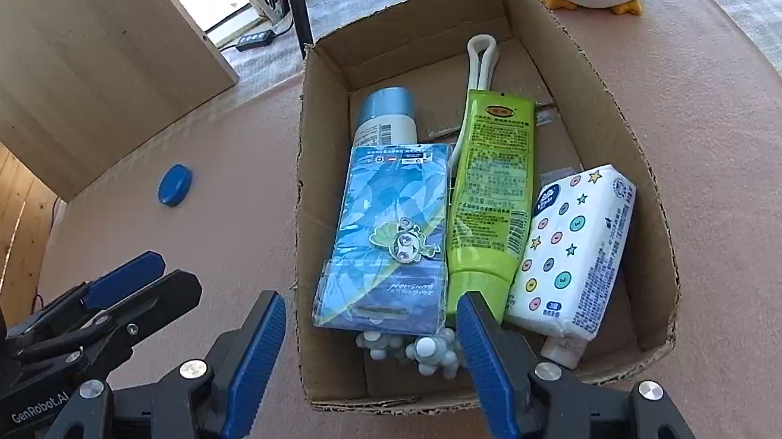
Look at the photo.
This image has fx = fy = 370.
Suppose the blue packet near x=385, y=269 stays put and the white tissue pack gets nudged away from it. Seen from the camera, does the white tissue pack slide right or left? right
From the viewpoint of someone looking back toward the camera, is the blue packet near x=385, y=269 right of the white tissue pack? yes
